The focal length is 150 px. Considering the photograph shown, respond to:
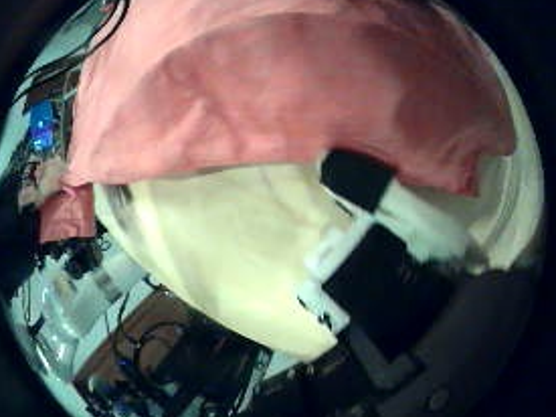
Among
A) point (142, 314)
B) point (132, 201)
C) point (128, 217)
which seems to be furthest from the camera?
point (142, 314)

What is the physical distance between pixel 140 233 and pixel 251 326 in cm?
20.8

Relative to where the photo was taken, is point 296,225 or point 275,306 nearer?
point 296,225

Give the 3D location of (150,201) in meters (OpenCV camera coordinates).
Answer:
(-0.130, -0.009, 0.125)

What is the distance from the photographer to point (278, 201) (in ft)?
0.272

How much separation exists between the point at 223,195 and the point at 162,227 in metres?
0.102

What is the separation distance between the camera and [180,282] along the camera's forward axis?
0.183m

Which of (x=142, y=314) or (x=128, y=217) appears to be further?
(x=142, y=314)

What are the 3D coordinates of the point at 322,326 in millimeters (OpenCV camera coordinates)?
(45, 114, 121)

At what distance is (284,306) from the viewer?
0.123 meters

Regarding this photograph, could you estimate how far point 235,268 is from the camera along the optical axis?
120mm

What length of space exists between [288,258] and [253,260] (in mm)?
28

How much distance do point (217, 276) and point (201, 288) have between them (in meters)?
0.058

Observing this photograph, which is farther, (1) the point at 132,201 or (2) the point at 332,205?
(1) the point at 132,201

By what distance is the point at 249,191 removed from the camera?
86 millimetres

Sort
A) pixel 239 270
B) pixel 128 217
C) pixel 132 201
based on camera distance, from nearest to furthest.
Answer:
pixel 239 270, pixel 132 201, pixel 128 217

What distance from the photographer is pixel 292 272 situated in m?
0.102

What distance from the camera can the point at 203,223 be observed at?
0.361 feet

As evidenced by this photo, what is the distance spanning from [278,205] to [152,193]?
125 mm

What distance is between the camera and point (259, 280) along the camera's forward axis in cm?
11.7

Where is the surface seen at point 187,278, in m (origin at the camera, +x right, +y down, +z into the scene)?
(-0.118, 0.091, 0.167)

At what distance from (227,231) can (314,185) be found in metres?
0.068

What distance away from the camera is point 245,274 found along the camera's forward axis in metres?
0.119
